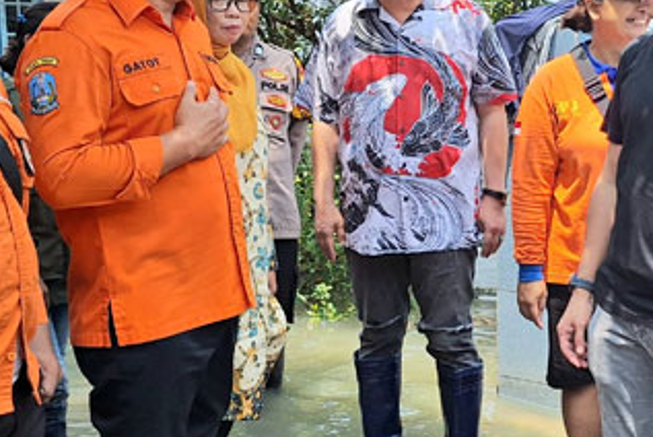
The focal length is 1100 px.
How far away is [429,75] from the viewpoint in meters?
3.81

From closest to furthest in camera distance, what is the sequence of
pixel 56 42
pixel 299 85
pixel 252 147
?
1. pixel 56 42
2. pixel 252 147
3. pixel 299 85

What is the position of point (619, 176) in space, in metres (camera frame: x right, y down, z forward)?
(0.78, -0.11, 2.90)

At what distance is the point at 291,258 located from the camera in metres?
5.14

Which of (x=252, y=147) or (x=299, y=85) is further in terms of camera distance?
(x=299, y=85)

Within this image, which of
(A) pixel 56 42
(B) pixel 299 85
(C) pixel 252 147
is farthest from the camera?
(B) pixel 299 85

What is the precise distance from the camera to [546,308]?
3.84 m

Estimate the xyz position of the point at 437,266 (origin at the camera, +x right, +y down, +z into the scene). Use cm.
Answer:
(39, 17, 387)

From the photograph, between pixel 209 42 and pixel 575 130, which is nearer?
pixel 209 42

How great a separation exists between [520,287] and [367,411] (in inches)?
33.2

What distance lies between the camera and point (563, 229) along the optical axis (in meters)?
3.68

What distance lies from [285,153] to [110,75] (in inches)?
92.8

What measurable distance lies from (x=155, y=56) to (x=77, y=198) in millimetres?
426

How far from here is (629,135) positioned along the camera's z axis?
112 inches

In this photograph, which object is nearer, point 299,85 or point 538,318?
point 538,318

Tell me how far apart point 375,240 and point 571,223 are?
69 centimetres

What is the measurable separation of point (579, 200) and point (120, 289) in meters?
1.68

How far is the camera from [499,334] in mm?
5147

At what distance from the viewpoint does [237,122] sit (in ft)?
11.2

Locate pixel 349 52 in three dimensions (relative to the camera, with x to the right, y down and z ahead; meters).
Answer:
(0.08, -0.60, 3.92)

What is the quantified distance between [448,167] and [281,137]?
1269mm

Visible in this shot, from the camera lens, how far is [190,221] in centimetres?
277

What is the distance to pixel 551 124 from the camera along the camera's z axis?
12.1ft
